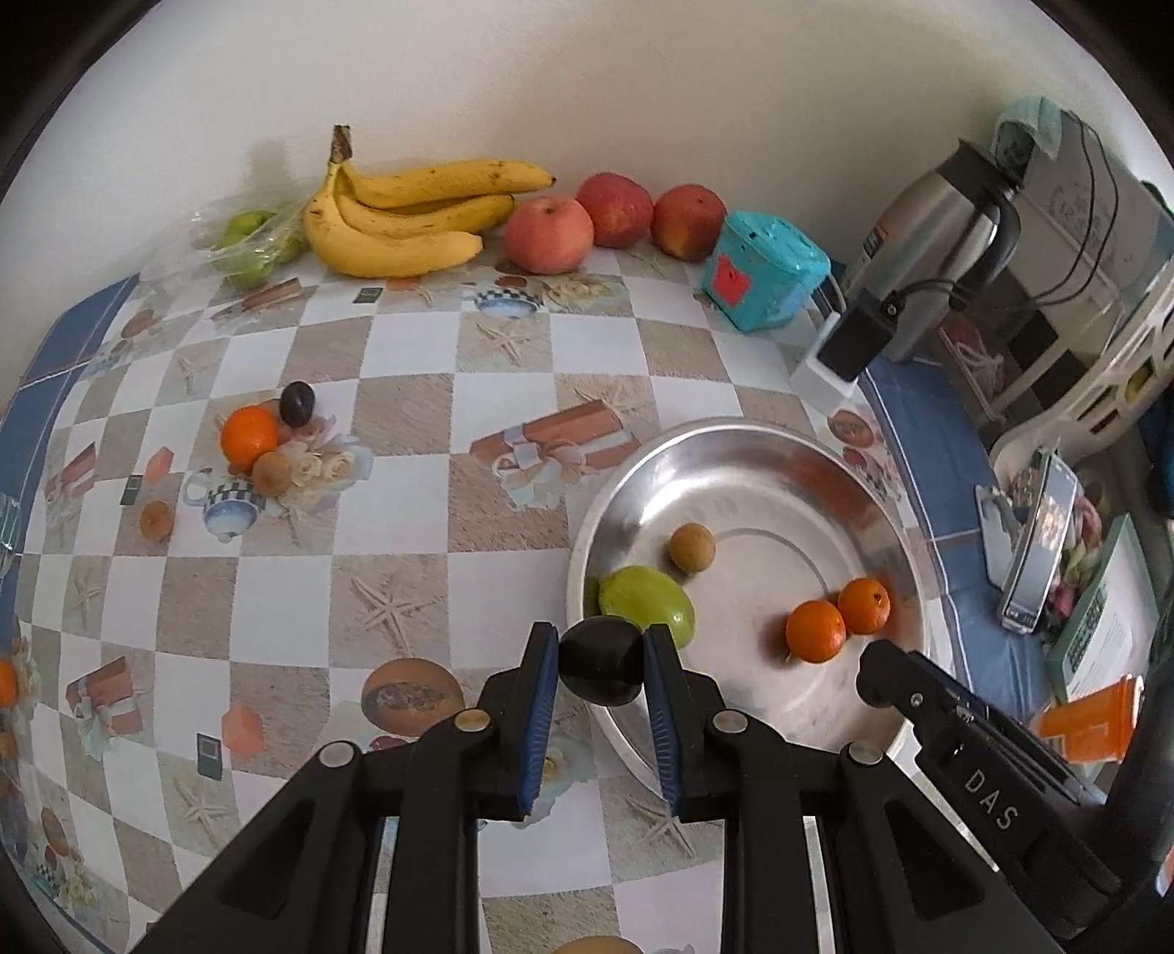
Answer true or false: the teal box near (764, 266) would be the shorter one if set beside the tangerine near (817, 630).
false
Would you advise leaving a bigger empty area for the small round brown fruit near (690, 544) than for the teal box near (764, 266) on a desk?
no
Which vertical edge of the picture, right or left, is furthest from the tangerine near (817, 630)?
left
